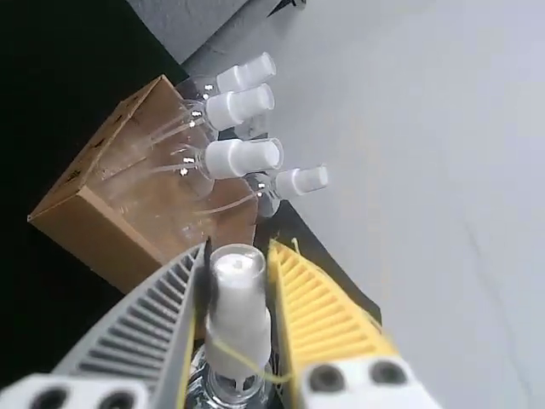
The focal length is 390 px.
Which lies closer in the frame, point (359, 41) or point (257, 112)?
point (257, 112)

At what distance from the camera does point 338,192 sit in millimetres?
1171

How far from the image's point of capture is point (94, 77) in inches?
13.39

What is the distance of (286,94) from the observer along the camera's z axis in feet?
5.064

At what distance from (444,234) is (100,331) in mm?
957

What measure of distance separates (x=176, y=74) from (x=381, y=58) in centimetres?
105.0

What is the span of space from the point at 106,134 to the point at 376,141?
3.358 feet

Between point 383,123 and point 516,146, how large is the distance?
1.246ft

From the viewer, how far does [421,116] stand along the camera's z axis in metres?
1.127

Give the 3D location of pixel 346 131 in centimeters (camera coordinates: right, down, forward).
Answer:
(27.4, -22.4, 127.9)

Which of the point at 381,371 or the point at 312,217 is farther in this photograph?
the point at 312,217

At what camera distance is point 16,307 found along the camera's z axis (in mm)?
214

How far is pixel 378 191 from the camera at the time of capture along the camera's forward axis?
1.090 m

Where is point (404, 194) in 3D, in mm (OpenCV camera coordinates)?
(376, -13, 1034)

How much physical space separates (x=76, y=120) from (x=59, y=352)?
171mm

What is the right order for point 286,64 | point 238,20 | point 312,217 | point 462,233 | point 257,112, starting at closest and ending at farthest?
point 257,112
point 238,20
point 462,233
point 312,217
point 286,64

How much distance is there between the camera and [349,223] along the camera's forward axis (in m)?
1.091

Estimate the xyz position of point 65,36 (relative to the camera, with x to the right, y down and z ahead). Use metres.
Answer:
(-0.168, -0.138, 0.329)

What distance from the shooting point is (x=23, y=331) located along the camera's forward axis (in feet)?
0.698

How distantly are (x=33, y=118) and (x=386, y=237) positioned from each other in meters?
0.891

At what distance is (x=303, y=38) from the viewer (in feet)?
5.250

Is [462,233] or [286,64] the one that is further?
[286,64]

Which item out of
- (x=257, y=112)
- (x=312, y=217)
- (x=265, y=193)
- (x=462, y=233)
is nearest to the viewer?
(x=257, y=112)
